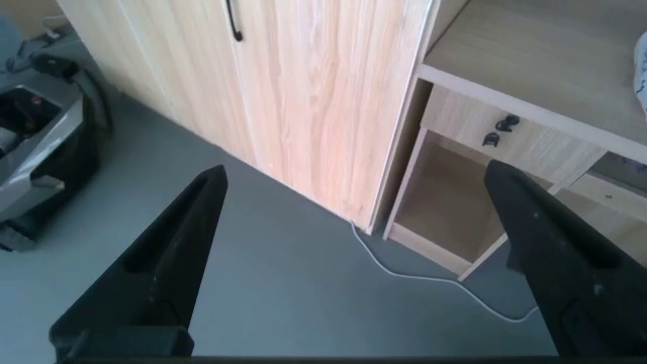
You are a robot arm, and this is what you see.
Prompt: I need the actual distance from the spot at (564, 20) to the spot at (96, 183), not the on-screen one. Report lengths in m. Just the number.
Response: 1.410

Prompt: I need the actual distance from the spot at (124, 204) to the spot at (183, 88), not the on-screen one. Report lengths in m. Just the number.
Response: 0.447

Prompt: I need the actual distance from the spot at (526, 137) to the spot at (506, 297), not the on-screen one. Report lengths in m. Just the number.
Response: 0.662

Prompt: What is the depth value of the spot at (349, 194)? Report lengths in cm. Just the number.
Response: 96.1

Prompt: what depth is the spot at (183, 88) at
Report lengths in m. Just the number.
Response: 1.031

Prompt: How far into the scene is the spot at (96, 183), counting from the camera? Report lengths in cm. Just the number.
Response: 117.1

